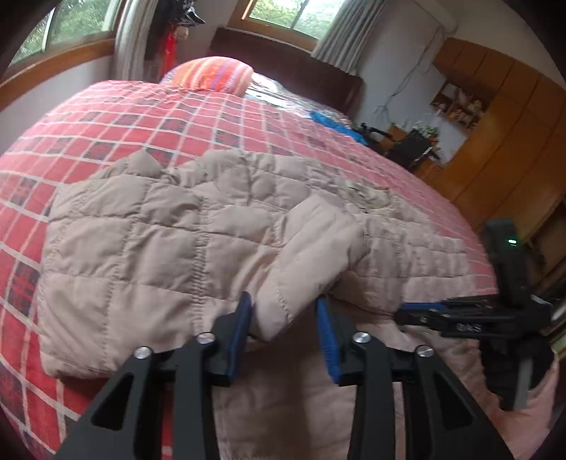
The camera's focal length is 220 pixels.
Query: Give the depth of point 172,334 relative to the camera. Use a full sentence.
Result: In this image, the depth of point 172,334 is roughly 0.109 m.
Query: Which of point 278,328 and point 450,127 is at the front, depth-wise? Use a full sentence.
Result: Of the two, point 278,328 and point 450,127, the one nearest the camera is point 278,328.
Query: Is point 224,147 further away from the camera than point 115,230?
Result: Yes
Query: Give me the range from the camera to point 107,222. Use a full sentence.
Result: Looking through the camera, point 107,222 is about 0.129 m away.
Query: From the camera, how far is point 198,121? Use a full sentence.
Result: Point 198,121 appears at a camera distance of 0.326 m.
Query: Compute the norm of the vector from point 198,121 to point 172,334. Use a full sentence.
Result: The 3D distance between point 198,121 and point 172,334 comes to 0.354 m.
